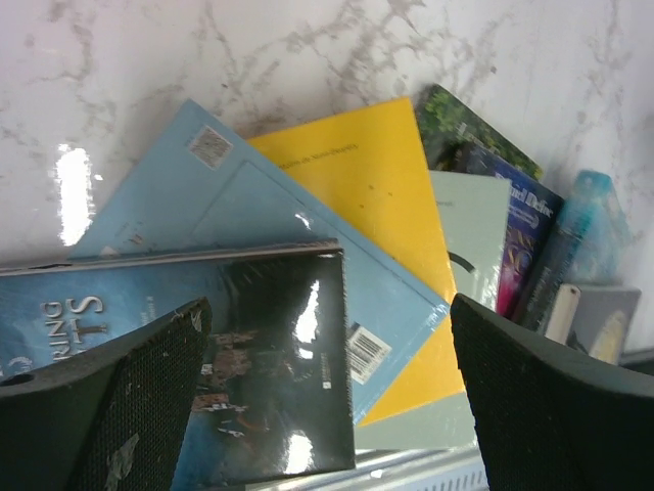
Question: Look at the yellow book near (360, 159): is the purple book near (534, 207) to its left or its right in the photo?
[a] left
[b] right
Answer: b

Question: Would the fingertips go beyond being level with the yellow book near (360, 159) if the gripper moved 7.4 cm the way it points?
[a] Yes
[b] No
Answer: b

Question: If the gripper were moved 30 cm forward, would its fingertips stop short of the purple book near (534, 207)?
[a] No
[b] Yes
Answer: a

